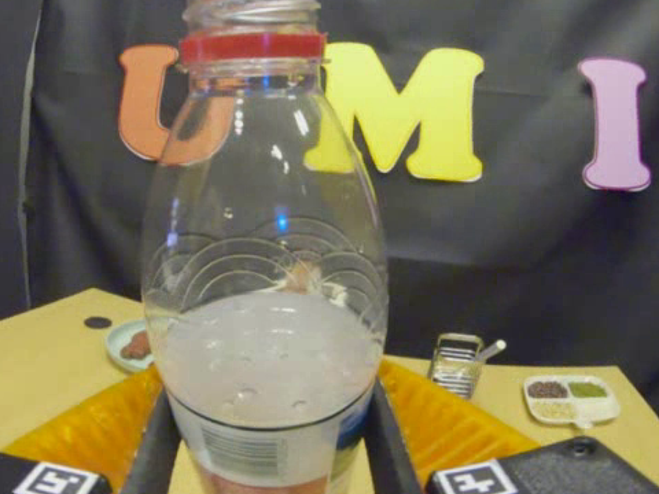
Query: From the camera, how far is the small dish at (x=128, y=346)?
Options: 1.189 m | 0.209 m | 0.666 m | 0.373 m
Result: 0.666 m
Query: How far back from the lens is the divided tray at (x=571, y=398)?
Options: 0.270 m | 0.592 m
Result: 0.592 m
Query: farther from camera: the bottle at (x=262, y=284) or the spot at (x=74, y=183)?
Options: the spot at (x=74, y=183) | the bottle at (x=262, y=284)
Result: the spot at (x=74, y=183)
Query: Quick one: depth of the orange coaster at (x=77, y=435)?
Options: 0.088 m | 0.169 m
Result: 0.088 m
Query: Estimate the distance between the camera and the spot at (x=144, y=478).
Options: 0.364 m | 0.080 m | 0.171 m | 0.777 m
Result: 0.080 m
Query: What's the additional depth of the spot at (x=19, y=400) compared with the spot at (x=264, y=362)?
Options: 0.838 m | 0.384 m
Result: 0.384 m
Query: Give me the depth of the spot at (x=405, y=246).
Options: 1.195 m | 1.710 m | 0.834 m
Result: 0.834 m
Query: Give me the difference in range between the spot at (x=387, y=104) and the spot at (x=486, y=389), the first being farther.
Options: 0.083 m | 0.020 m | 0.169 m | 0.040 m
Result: 0.169 m
